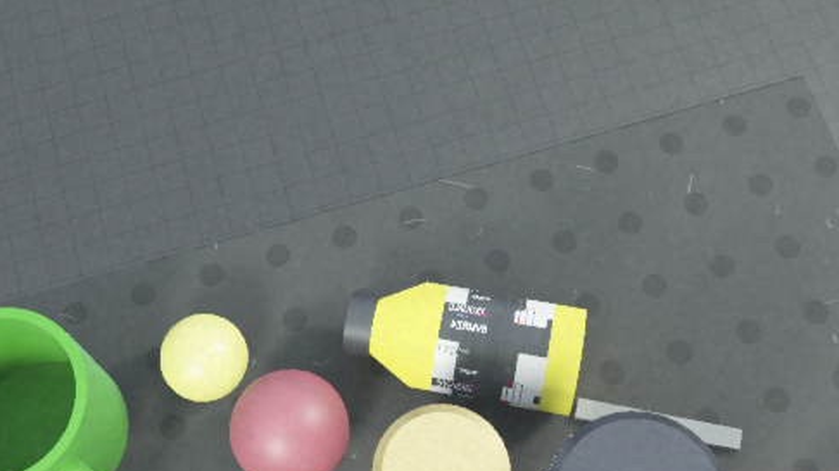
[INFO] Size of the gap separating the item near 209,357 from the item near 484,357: 4.8 centimetres
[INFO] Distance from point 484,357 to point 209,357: 13.1 centimetres
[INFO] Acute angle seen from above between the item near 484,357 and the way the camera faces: 75°
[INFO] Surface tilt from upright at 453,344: 71°
